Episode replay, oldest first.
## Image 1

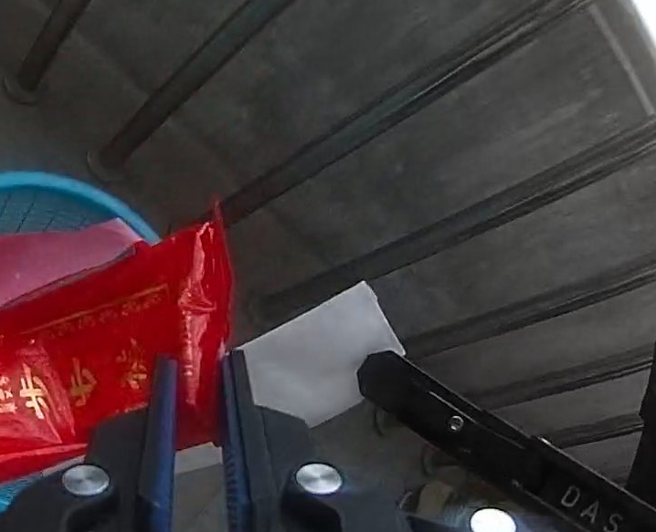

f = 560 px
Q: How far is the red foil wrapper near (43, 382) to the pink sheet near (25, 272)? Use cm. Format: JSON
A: {"answer_cm": 3.1}
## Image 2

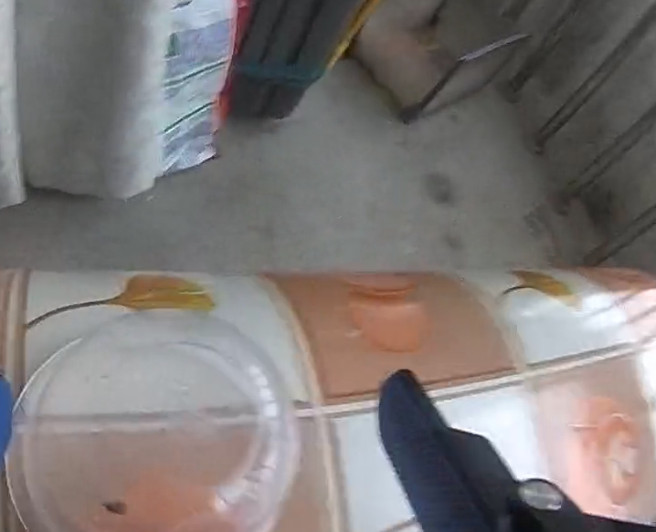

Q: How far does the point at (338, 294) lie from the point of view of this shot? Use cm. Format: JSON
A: {"answer_cm": 23.6}
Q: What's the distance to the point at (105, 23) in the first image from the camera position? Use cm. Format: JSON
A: {"answer_cm": 64.1}
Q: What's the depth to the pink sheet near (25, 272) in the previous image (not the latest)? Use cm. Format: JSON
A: {"answer_cm": 13.8}
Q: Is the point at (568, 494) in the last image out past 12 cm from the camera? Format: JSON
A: {"answer": true}
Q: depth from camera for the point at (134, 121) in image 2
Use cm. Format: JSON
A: {"answer_cm": 59.3}
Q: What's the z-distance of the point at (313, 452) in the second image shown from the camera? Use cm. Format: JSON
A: {"answer_cm": 19.0}
